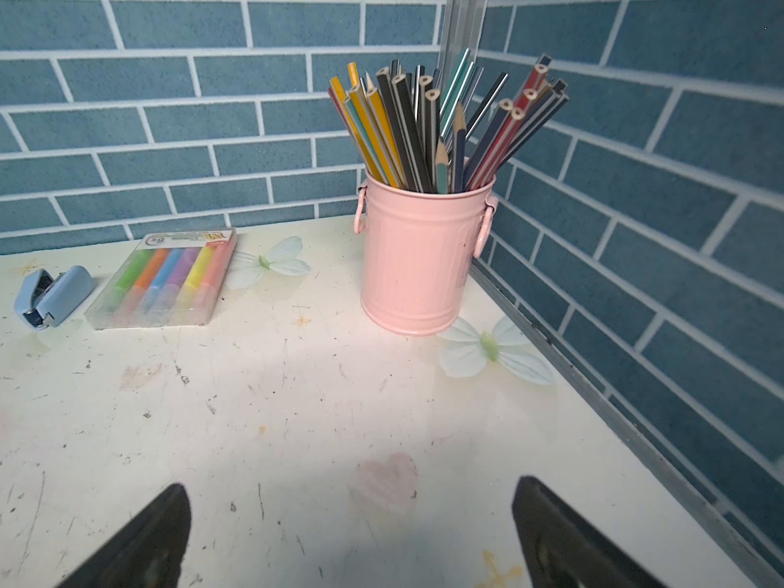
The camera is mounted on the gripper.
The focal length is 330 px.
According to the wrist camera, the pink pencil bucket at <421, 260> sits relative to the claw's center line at 0.6 cm up.
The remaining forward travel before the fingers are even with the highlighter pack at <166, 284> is 22.8 cm.
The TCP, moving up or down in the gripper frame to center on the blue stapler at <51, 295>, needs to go 3.4 cm down.
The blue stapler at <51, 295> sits 32.8 cm from the gripper's fingertips.
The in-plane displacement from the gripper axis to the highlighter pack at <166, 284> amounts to 16.6 cm to the left and 3.5 cm down.
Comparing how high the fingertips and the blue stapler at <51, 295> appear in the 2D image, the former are lower.
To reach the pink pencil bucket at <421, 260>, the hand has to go right.
